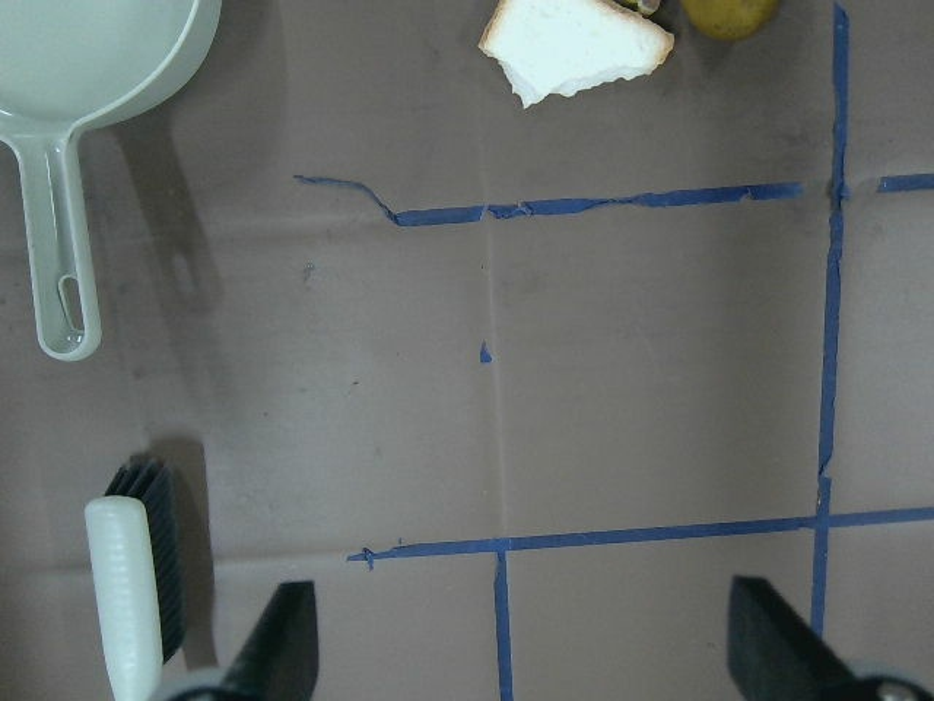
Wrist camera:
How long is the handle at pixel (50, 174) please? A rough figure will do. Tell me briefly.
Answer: I make the handle at pixel (50, 174) about 5 inches.
